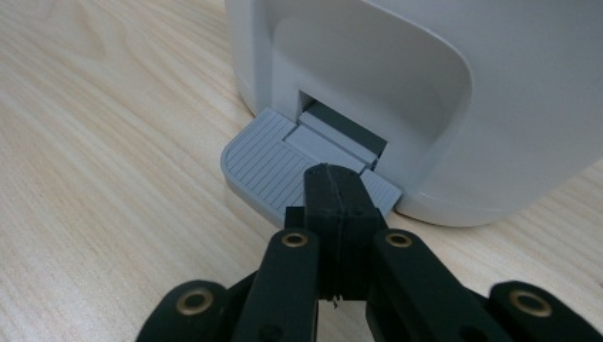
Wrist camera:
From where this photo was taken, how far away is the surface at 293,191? 11.8 centimeters.
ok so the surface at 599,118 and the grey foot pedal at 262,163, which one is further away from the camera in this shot The grey foot pedal at 262,163.
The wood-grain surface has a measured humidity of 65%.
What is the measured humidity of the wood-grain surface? The measured humidity of the wood-grain surface is 65%.
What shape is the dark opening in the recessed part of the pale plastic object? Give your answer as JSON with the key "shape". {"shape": "rectangular"}
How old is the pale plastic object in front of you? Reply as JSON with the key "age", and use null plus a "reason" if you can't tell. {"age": null, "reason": "The age of the object can't be told from the photo."}
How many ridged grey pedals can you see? There is one ridged grey pedal.
